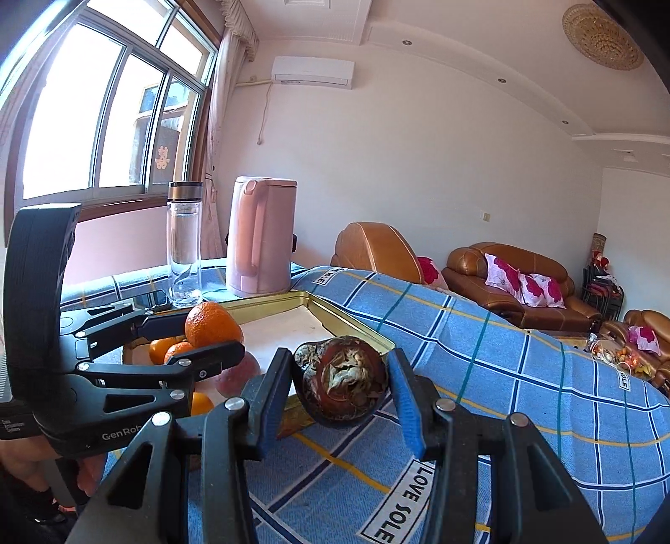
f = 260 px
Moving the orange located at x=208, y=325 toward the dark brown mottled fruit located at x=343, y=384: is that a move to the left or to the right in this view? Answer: Right
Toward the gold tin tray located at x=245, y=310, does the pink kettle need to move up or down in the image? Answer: Down
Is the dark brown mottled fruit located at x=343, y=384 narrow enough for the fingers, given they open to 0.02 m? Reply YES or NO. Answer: NO
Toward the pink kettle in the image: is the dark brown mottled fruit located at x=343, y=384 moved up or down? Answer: Up
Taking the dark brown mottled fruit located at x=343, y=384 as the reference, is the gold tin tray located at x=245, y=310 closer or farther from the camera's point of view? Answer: Farther
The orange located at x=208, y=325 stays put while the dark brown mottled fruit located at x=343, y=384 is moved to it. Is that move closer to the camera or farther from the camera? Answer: Farther
